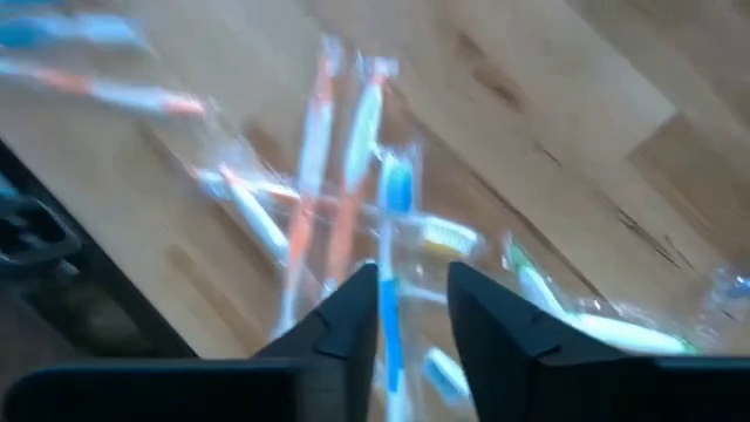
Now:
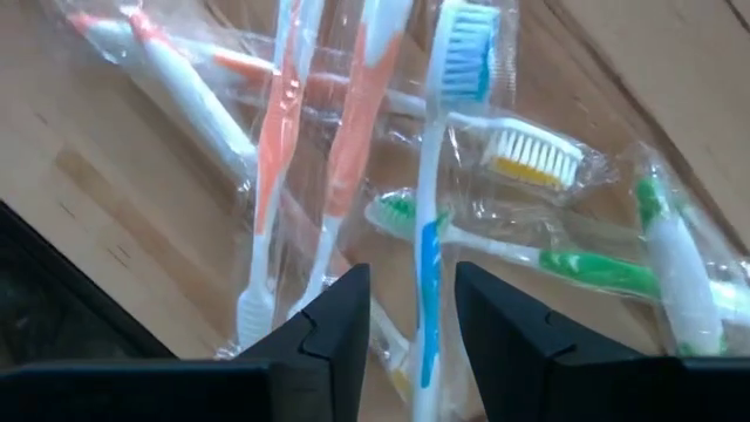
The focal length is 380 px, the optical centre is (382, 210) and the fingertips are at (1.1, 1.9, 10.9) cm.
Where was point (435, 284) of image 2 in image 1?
[394, 322]
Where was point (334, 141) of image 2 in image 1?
[331, 234]
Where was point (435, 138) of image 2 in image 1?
[384, 230]
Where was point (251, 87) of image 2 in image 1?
[285, 206]
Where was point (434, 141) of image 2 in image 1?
[386, 231]
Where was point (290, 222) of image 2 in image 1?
[305, 283]
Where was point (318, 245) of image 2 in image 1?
[322, 297]
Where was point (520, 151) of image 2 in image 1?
[439, 236]
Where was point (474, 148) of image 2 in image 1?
[410, 235]
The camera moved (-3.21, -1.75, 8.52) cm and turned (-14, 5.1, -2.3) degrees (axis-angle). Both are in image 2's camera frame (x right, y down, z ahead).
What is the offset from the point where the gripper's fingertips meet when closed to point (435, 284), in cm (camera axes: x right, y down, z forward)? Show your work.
Same point in image 1: (394, 322)
Lens distortion: small
Corrected for the turn = (394, 322) rotated by (14, -5.1, 2.3) degrees = (358, 226)
Shift in x = 358 − 435 = -77 px
Pixels from centre = 358 − 382 = -24 px
Depth = (focal length × move right − pixels from centre × move ahead) ÷ shift = (380 × (-3.21) − (-24) × 8.52) ÷ (-77) = (-1219.8 − (-204.48)) ÷ (-77) = -1015.32 ÷ (-77) = 13.2 cm
Right of the camera = (x − centre x) × depth ÷ focal length = (435 − 382) × 13.2 ÷ 380 = 1.8 cm
Down from the camera = (y − centre y) × depth ÷ focal length = (284 − 210) × 13.2 ÷ 380 = 2.6 cm
Offset = (right, down, depth) − fingertips = (1.8, 2.6, 13.2) − (1.1, 1.9, 10.9) = (0.7, 0.7, 2.3) cm
Between the fingers? no
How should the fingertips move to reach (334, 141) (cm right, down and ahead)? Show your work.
Same point in image 1: (331, 234)
Lens distortion: small
Corrected for the turn = (331, 234) rotated by (14, -5.1, 2.3) degrees = (296, 137)
Shift in x = 296 − 334 = -38 px
Pixels from centre = 296 − 382 = -86 px
Depth = (focal length × move right − pixels from centre × move ahead) ÷ shift = (380 × (-3.21) − (-86) × 8.52) ÷ (-38) = (-1219.8 − (-732.72)) ÷ (-38) = -487.08 ÷ (-38) = 12.8 cm
Right of the camera = (x − centre x) × depth ÷ focal length = (334 − 382) × 12.8 ÷ 380 = -1.6 cm
Down from the camera = (y − centre y) × depth ÷ focal length = (141 − 210) × 12.8 ÷ 380 = -2.3 cm
Offset = (right, down, depth) − fingertips = (-1.6, -2.3, 12.8) − (1.1, 1.9, 10.9) = (-2.7, -4.2, 1.9) cm
Between the fingers? no
